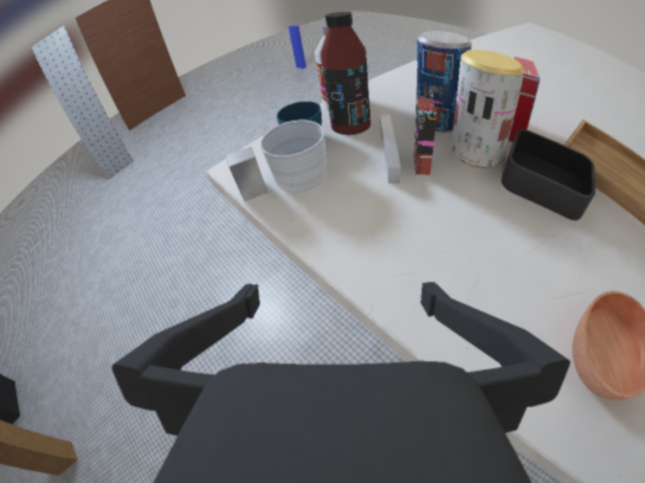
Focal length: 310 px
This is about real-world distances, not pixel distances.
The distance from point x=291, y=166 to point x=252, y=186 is 5.3 centimetres.
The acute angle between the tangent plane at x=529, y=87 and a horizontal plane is 90 degrees.
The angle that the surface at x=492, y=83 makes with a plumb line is 0 degrees.
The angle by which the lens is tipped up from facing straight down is 39 degrees.
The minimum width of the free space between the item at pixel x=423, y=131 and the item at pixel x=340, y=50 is 8.0 centimetres.
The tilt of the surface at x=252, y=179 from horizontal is 90 degrees.
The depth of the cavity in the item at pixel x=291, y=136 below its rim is 4.8 centimetres.
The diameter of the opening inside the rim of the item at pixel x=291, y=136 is 6.5 centimetres.
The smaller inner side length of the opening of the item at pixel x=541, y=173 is 8.0 centimetres.
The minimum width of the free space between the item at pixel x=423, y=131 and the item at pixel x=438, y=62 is 5.4 centimetres.
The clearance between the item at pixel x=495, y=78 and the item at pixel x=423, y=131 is 3.1 centimetres.
